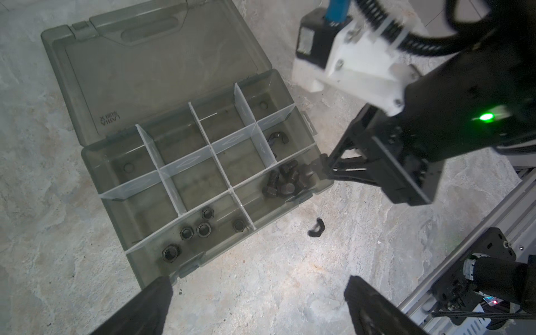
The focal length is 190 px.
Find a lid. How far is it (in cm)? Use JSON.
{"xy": [149, 56], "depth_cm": 31.1}
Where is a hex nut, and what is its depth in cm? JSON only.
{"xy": [172, 250], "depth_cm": 27.4}
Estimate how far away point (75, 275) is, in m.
0.252
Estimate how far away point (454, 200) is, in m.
0.382
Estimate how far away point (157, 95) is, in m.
0.303
